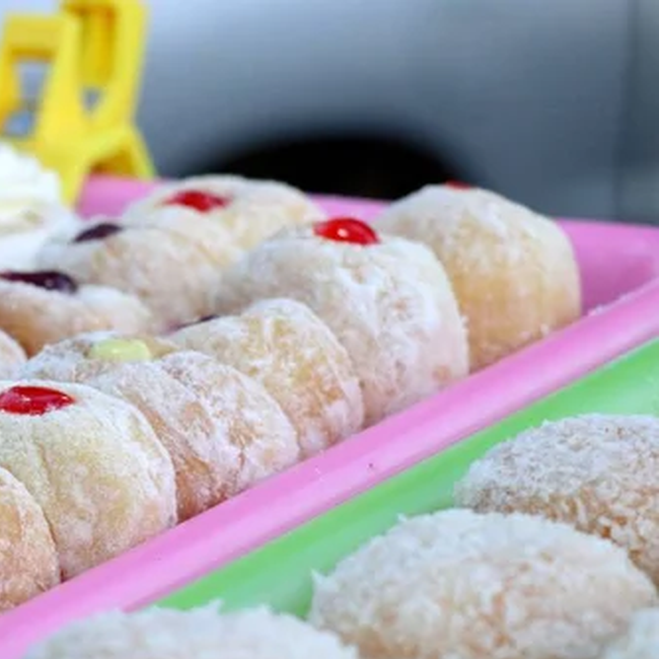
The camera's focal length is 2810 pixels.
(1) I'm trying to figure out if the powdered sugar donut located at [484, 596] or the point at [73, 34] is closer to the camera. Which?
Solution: the powdered sugar donut located at [484, 596]
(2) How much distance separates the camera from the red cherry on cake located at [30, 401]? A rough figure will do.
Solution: 74 centimetres
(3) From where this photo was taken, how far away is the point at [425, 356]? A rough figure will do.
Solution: 83 centimetres
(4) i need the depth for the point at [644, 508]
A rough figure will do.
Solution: 68 centimetres
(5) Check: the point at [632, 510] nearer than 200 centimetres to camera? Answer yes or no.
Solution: yes
